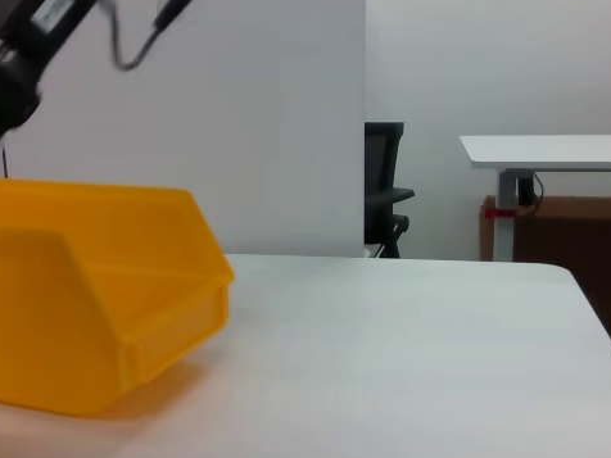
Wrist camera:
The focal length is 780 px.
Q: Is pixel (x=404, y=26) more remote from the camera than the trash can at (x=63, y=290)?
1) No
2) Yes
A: 2
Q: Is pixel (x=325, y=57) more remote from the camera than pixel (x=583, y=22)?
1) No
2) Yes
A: 1
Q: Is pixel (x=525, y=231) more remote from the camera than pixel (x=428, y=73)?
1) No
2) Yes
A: 1
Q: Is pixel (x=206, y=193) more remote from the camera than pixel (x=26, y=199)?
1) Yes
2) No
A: 1
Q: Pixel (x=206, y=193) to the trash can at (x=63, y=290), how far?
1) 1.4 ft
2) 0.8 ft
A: 1
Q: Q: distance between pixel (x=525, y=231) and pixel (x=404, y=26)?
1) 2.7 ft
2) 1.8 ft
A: 1
